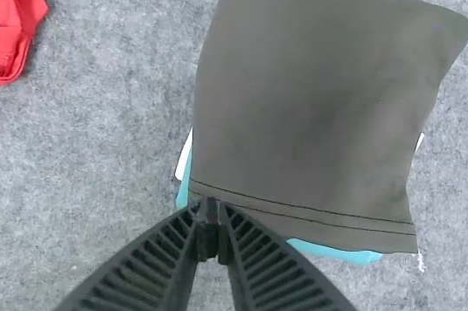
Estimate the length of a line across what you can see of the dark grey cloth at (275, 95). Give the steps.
Physical span ≈ 14.5 cm
Edges: (197, 76), (420, 131)
Span in pixels = √((420 − 197)² + (131 − 76)²) = 230 px
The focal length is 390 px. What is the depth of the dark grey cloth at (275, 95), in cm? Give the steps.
Depth = focal length × physical span / span in pixels = 390 × 14.5 / 230 = 24.6 cm
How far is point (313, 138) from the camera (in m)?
0.24
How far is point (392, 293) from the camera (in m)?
0.33
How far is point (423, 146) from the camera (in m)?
0.34
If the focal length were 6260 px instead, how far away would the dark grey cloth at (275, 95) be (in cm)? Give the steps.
Depth = focal length × physical span / span in pixels = 6260 × 14.5 / 230 = 394.7 cm
